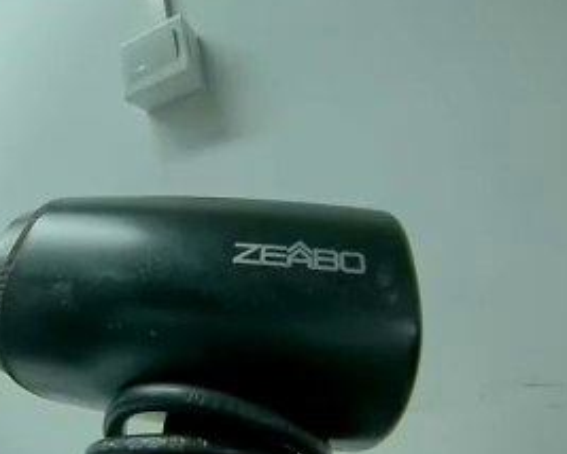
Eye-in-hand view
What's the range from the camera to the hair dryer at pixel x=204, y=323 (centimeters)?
7.5
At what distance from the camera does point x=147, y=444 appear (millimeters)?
62
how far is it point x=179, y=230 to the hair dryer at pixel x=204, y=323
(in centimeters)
2.9
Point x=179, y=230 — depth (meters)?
0.089
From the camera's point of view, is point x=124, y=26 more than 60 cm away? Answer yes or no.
no
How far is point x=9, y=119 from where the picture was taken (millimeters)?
472
